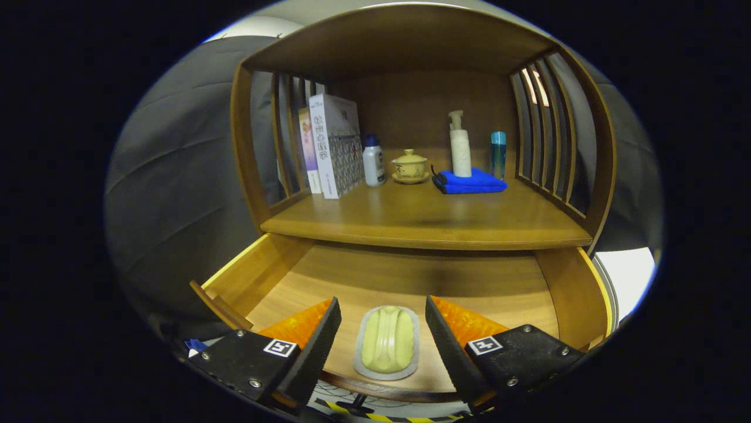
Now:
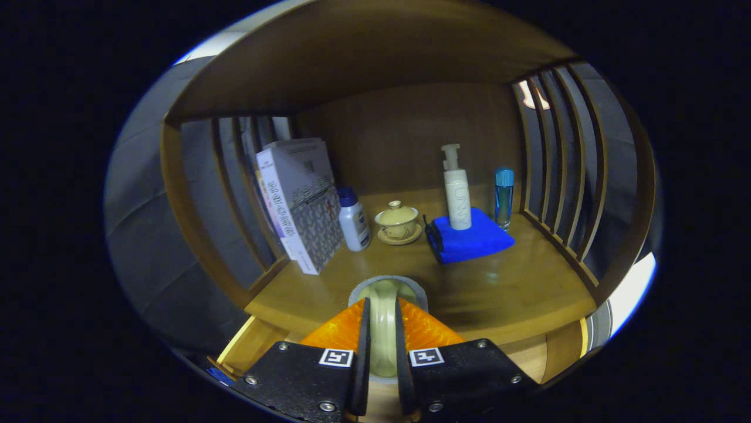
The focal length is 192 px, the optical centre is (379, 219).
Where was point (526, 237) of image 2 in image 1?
[520, 189]
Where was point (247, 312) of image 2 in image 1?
[263, 229]
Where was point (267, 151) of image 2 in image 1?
[320, 95]
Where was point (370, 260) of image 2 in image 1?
[384, 193]
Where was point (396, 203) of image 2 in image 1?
[410, 150]
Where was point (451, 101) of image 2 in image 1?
[459, 83]
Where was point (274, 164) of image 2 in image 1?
[323, 104]
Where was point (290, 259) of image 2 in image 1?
[311, 192]
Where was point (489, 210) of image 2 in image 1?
[487, 169]
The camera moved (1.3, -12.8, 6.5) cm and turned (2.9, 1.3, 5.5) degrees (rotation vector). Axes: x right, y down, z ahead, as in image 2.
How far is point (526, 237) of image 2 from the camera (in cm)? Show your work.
In image 1: (520, 189)
Lens distortion: too large to triangulate
Estimated depth ≈ 28.7 cm
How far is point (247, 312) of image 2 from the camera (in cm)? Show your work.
In image 1: (263, 229)
Lens distortion: too large to triangulate
Estimated depth ≈ 22.3 cm
